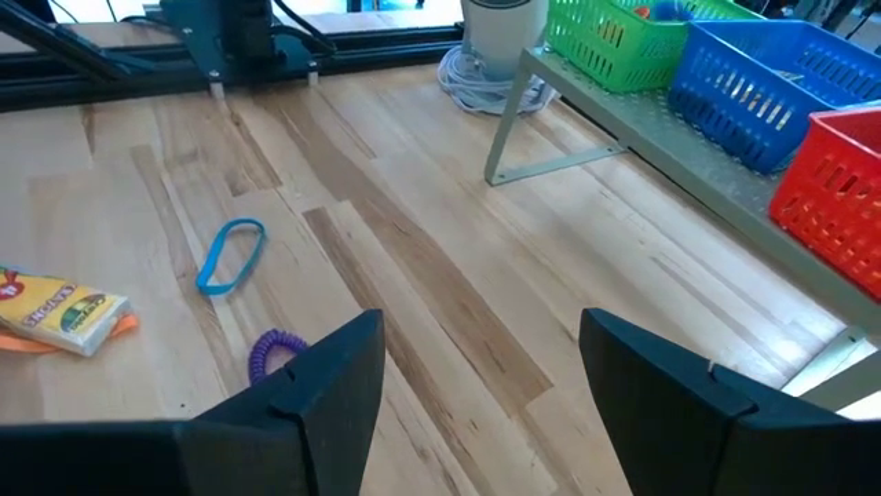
Measure the sideways offset of the purple coil at 277,338 from the jaws.
left by 12.3 cm

On which side, left or right, of the fingers is the blue basket at 768,70?
right

In the end effector frame, what up/down move lines me up with the purple coil at 277,338?
down by 10.1 cm

I need the approach-axis distance from the fingertips to the blue basket at 768,70.
18.6 cm

distance gripper fingertips→the red basket at 823,208?
21.9 cm

I'm aiming for the yellow crayon box at 57,312: left or right from here?
left

vertical gripper-frame offset to the blue basket at 768,70?
up by 6.2 cm

Would the yellow crayon box at 57,312 remain out ahead of the end effector after it moves 30 cm forward? Answer yes or no.
no

